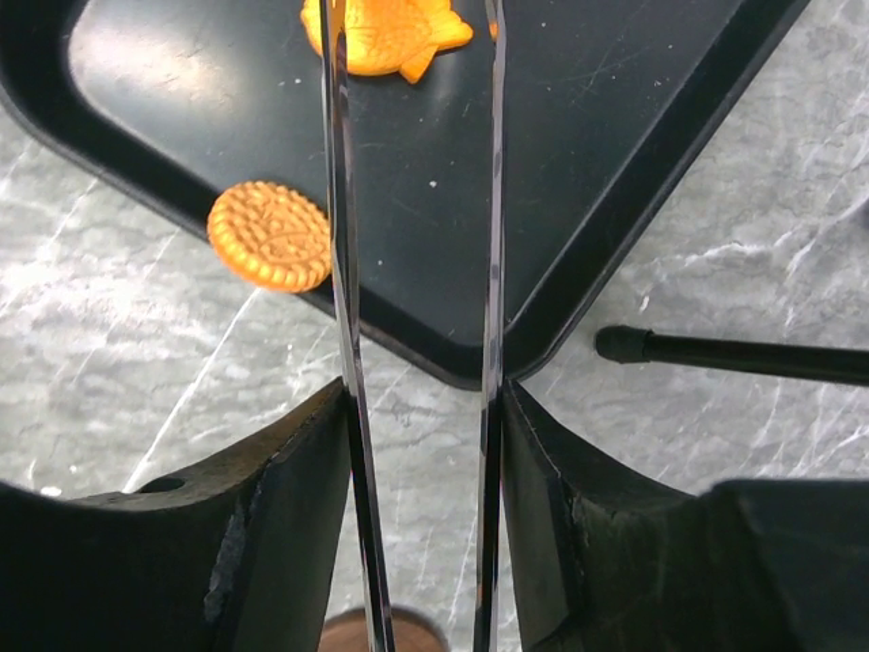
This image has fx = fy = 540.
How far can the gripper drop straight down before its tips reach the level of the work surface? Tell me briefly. I'd estimate 3.9 inches.
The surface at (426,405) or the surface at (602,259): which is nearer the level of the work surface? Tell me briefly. It's the surface at (426,405).
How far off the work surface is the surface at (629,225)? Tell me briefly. It's 0.9 inches up.
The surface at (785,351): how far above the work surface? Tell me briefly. Its height is 3.1 inches.
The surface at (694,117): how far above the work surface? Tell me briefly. It's 0.6 inches up.
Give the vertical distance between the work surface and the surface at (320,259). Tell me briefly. It's 1.1 inches up.
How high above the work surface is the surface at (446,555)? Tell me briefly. It's 0.0 inches up.
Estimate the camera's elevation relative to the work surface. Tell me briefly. The camera is at 9.3 inches.
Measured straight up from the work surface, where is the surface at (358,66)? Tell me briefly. Its height is 0.8 inches.
